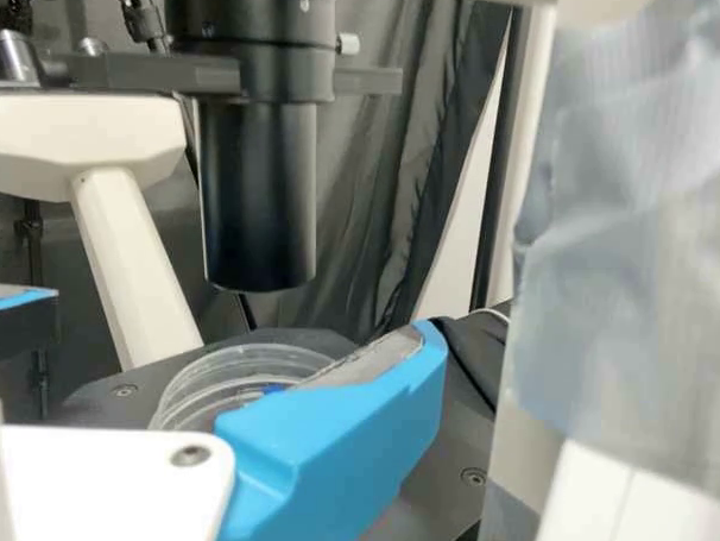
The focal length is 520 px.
Q: From the viewpoint of this shot, is the black cylinder at (x=259, y=202) under 0.46 metres away?
A: Yes
Q: Checking: how far is the spot at pixel (x=339, y=201) from the black cylinder at (x=259, y=202)? In m, please. Number only.
A: 0.921
Q: How far off is the spot at pixel (x=187, y=61) from the spot at pixel (x=377, y=105)? In m, please. Number only.
A: 0.945
Q: Depth-wise, the spot at pixel (x=399, y=35) or the spot at pixel (x=523, y=291): which comes first?
A: spot at pixel (x=523, y=291)
Q: Please report the distance between the lens and the spot at pixel (x=187, y=61). In m, please. Number only.
A: 0.156
Q: How far away from the viewer does the spot at pixel (x=339, y=201) sit? In m, please. Number only.
A: 1.106
